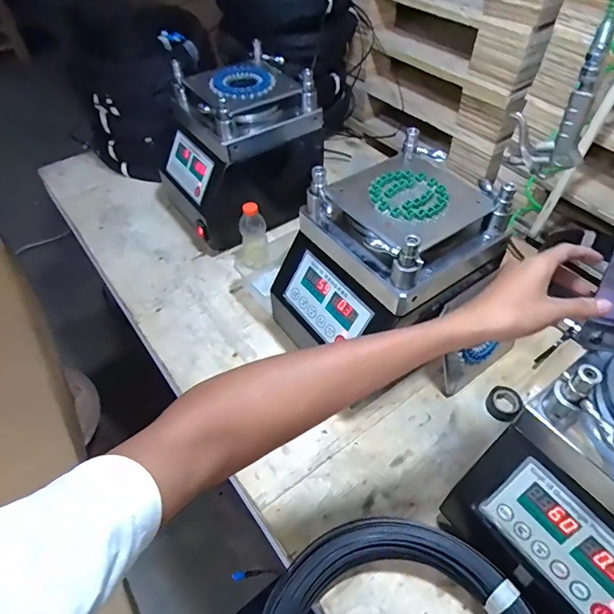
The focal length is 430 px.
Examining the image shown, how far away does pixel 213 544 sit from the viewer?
1.204 m

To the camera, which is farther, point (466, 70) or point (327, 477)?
point (466, 70)

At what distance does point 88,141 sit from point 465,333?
1.164 metres

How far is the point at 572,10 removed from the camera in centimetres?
77.2

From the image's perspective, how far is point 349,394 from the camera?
370mm

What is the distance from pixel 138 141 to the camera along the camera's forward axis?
3.462ft

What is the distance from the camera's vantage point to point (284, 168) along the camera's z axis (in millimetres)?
1050

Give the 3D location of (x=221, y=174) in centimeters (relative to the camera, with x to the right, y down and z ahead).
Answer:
(-15.4, -24.2, 79.9)

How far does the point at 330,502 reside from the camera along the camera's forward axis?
592 mm

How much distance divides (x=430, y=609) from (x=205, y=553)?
864mm

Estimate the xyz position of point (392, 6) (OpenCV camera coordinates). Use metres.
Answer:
(0.228, -0.791, 1.146)

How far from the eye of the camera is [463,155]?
1.113 m

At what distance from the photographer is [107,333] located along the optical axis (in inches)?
67.42

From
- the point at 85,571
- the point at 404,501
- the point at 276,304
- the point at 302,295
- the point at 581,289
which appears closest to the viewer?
the point at 85,571

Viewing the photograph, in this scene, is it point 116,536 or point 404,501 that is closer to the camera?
point 116,536

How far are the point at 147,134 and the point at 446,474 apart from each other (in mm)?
964

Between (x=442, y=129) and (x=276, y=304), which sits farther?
(x=442, y=129)

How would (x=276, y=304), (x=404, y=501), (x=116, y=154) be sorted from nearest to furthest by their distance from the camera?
(x=404, y=501)
(x=276, y=304)
(x=116, y=154)

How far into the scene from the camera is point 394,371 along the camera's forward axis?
0.379 meters

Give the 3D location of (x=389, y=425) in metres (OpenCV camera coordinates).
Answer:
(0.128, 0.182, 0.663)

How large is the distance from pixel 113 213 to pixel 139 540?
3.018 feet

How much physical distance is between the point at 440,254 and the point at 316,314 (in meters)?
0.197

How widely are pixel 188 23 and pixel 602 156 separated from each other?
3.288 ft
